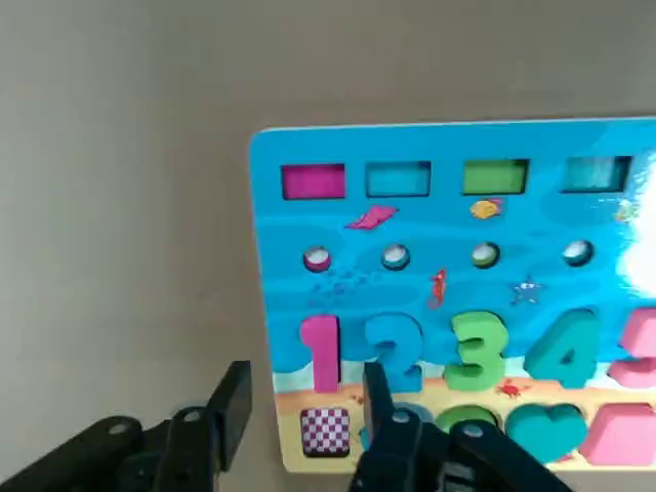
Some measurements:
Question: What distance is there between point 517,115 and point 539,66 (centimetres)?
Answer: 1.8 centimetres

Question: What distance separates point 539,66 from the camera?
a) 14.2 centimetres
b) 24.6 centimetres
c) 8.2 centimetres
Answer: a

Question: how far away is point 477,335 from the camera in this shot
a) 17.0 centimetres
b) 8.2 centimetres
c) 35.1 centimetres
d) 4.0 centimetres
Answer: a

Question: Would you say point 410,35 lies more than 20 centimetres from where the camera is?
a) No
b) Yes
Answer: a

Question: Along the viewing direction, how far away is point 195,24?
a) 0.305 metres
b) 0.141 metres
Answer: b

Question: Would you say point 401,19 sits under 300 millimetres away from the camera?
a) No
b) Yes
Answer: b

